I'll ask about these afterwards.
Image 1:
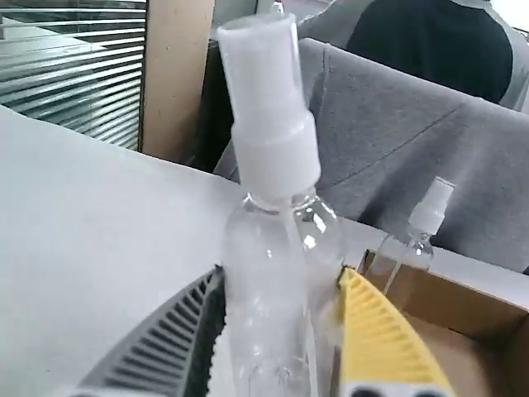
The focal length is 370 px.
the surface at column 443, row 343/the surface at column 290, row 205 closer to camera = the surface at column 290, row 205
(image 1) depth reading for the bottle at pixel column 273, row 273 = 11.3 cm
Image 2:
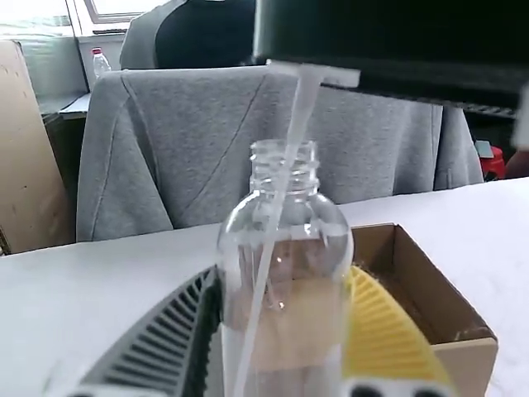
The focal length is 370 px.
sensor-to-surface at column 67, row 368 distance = 30.5 cm
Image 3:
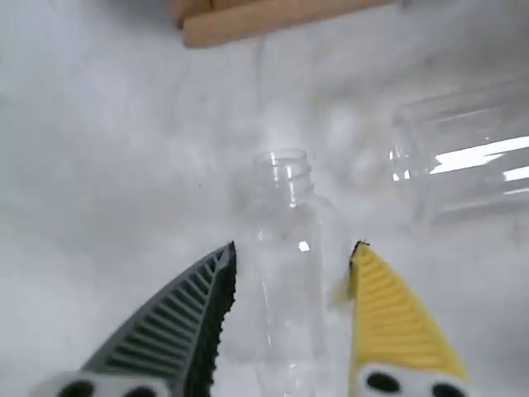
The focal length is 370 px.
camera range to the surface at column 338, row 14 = 12.7 cm
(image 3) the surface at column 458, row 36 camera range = 13.1 cm
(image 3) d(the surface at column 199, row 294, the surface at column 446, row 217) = 10.7 cm
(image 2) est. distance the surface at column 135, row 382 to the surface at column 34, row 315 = 36.2 cm
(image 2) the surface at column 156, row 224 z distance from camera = 48.8 cm
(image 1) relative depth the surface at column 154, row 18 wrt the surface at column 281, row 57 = 83.9 cm
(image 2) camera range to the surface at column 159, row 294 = 38.4 cm
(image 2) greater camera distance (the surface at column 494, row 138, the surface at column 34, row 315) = the surface at column 494, row 138
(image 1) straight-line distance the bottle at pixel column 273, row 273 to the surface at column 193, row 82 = 120.5 cm
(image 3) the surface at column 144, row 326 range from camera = 9.2 cm
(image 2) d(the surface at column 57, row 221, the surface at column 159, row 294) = 94.2 cm
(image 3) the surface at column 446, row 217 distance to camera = 15.4 cm
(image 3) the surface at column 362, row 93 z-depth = 13.7 cm
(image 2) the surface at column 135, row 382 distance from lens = 8.0 cm
